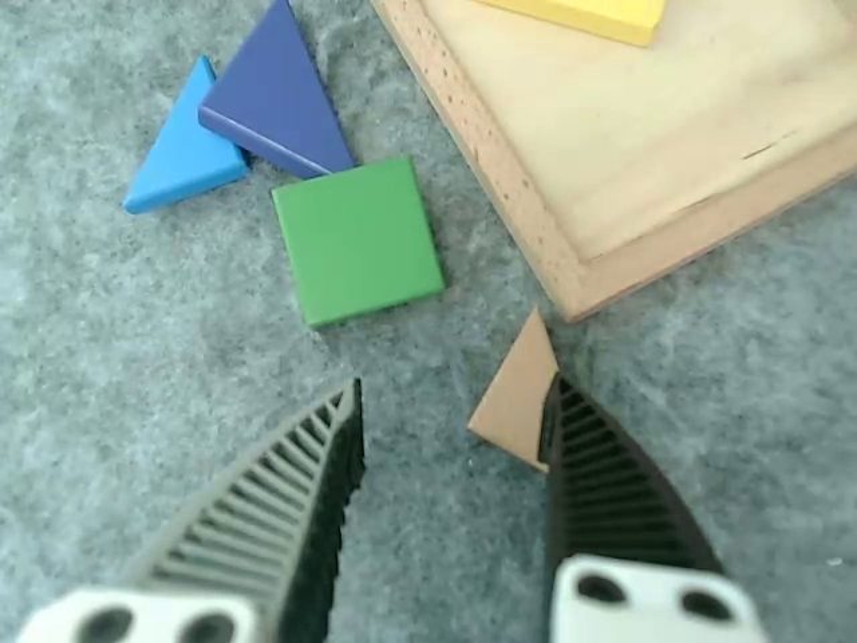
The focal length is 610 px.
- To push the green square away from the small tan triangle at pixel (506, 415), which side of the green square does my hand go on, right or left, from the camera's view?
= right
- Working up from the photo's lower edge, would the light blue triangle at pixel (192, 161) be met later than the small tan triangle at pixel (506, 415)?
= yes
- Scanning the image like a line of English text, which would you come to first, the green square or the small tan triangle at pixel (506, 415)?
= the green square
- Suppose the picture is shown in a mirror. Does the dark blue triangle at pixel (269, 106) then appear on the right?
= yes
